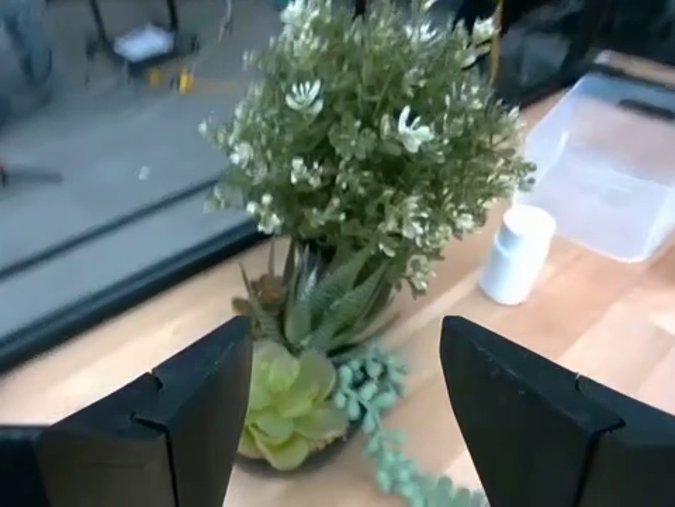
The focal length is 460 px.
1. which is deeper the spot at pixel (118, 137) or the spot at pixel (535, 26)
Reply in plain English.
That would be the spot at pixel (535, 26).
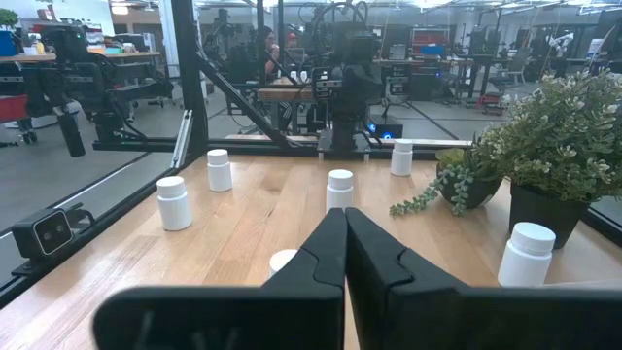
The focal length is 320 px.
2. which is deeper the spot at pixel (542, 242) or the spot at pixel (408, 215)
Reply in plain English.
That would be the spot at pixel (408, 215).
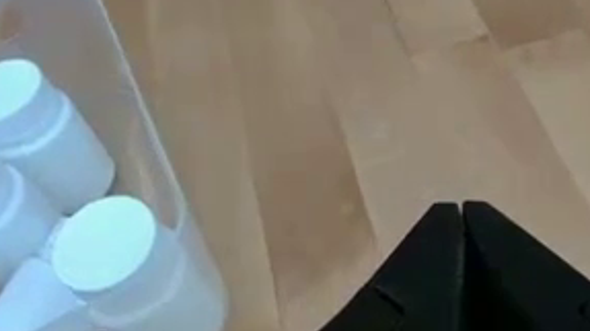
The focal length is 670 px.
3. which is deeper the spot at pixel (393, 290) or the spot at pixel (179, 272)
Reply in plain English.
That would be the spot at pixel (179, 272).
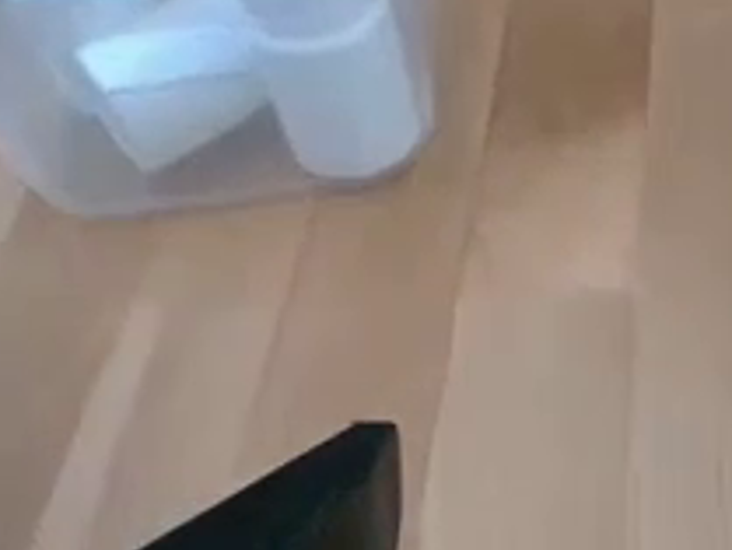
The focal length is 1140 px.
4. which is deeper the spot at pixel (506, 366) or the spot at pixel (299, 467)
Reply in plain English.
That would be the spot at pixel (506, 366).
